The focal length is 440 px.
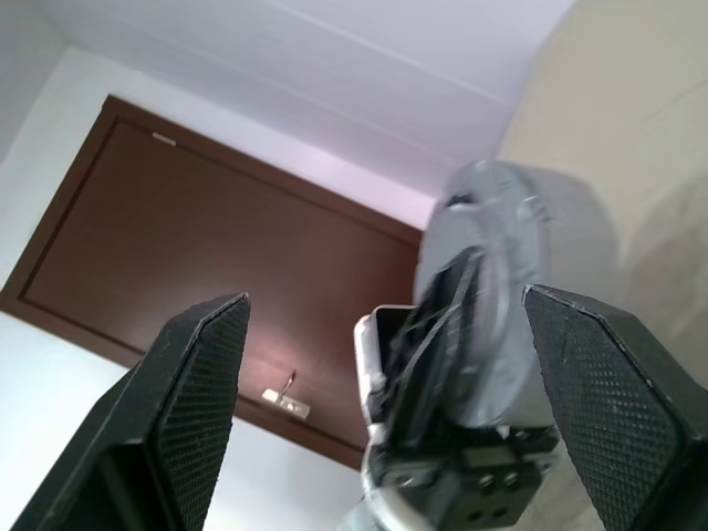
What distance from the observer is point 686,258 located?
8.36 inches

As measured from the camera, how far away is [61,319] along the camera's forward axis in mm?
1315

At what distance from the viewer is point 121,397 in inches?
2.50

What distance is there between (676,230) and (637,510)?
215 mm

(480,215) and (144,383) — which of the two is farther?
(480,215)

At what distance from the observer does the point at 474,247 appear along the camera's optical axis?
0.135m

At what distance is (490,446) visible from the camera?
0.475 ft

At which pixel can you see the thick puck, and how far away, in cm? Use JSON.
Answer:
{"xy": [531, 245], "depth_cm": 11.8}

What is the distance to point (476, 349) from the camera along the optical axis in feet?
0.420

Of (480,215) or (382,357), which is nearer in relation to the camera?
(480,215)

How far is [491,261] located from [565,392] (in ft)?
0.157

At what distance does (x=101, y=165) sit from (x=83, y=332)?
1.772ft

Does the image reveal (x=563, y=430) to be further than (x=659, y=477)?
Yes

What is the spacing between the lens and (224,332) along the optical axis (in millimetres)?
87

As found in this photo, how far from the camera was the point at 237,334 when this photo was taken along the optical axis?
0.096 m

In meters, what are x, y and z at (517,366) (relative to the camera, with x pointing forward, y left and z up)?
(0.117, -0.045, -0.026)

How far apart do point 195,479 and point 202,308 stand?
0.031 meters

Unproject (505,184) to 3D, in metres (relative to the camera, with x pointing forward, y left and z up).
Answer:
(0.132, -0.047, 0.025)
